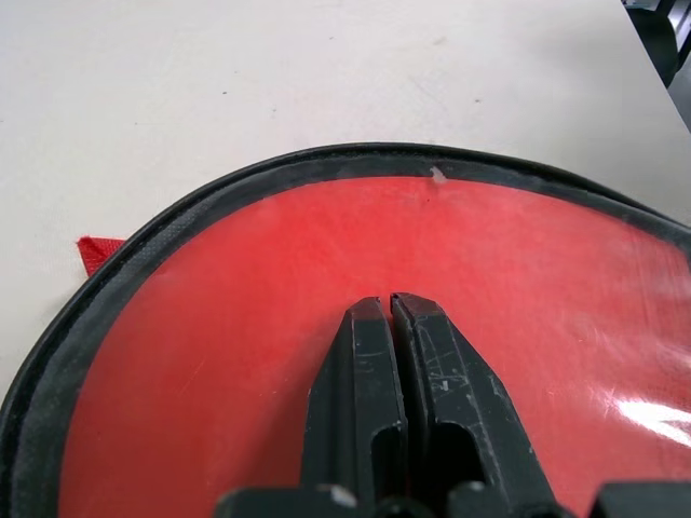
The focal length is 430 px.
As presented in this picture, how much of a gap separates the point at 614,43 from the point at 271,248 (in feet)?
0.837

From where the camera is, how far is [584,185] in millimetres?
146

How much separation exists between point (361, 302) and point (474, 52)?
208mm

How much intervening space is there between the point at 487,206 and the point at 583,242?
0.031m

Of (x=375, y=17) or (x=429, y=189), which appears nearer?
(x=429, y=189)

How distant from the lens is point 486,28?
0.861 feet

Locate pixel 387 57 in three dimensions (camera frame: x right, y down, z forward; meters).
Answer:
(0.023, -0.116, 0.235)

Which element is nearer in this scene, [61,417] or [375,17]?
[61,417]

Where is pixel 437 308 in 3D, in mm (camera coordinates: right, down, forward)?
(19, 9, 87)

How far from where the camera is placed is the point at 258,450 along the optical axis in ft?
0.299

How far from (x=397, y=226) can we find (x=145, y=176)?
0.103m

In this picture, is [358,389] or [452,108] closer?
[358,389]

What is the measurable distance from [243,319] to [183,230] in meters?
0.037

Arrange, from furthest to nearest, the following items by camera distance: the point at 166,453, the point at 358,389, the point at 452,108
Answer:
1. the point at 452,108
2. the point at 166,453
3. the point at 358,389

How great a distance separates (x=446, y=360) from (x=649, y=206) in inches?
5.50

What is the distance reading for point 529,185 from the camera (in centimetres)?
14.7

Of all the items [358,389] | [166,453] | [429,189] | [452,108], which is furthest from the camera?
[452,108]

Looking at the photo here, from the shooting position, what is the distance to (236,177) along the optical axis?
13.7 centimetres

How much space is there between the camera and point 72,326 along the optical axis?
10.5 centimetres

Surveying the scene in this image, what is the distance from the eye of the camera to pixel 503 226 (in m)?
0.133

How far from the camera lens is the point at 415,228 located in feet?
0.430

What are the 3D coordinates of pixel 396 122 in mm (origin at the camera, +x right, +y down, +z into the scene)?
(24, -66, 197)

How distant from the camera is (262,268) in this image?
4.69 inches
